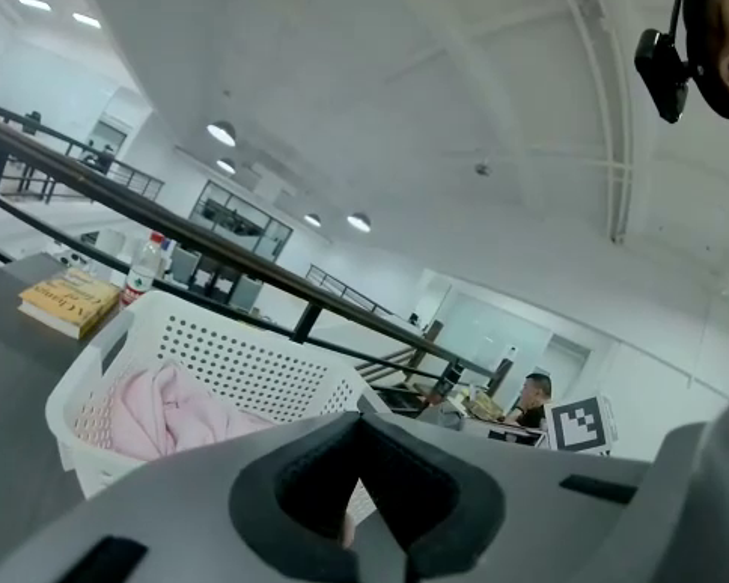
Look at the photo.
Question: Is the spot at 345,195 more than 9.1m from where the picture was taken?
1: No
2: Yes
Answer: 1

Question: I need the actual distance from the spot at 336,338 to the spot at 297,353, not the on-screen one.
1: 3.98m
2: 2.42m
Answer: 2

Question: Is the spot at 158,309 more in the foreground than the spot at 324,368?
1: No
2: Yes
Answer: 2

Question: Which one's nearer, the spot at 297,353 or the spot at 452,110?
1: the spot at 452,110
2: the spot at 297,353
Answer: 2

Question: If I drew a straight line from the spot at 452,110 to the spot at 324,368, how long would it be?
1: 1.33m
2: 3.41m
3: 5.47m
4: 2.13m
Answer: 2

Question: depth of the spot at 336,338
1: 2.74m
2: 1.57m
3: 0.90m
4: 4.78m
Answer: 1

